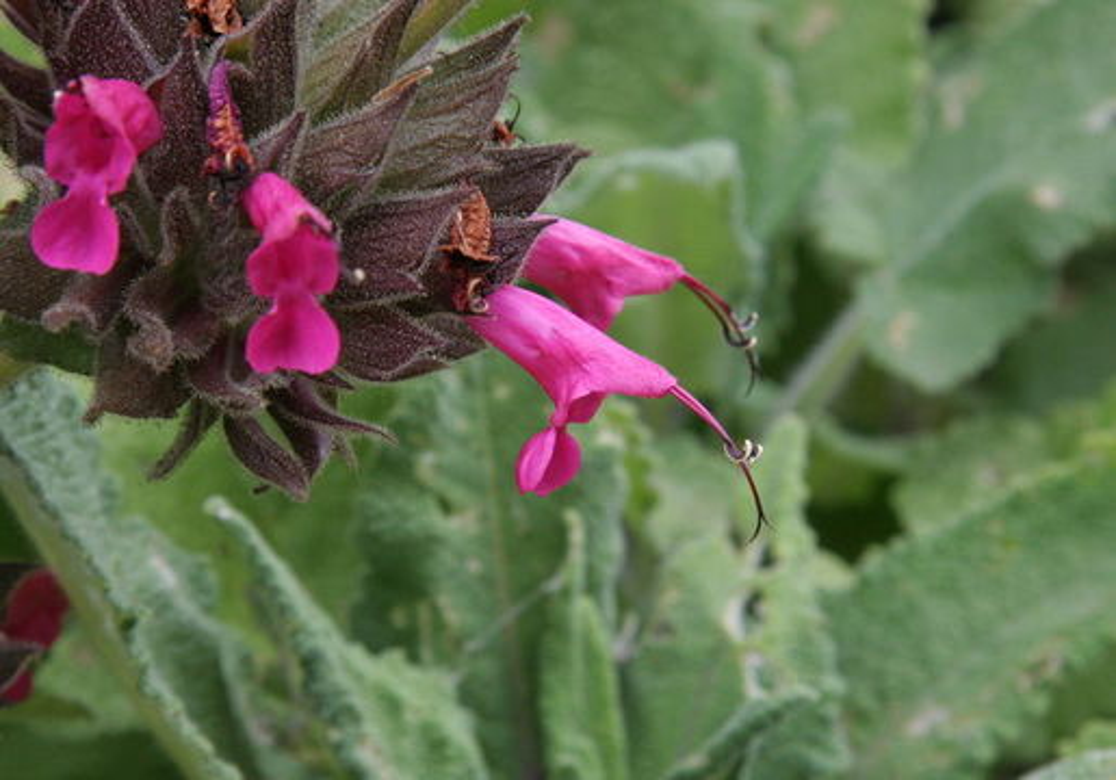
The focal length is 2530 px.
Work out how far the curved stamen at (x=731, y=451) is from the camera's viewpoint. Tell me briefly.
Approximately 26.3 cm.
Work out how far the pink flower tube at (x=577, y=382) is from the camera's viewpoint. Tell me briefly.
Approximately 24.8 cm.
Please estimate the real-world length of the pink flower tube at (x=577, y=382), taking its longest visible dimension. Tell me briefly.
Looks like 3.4 cm.
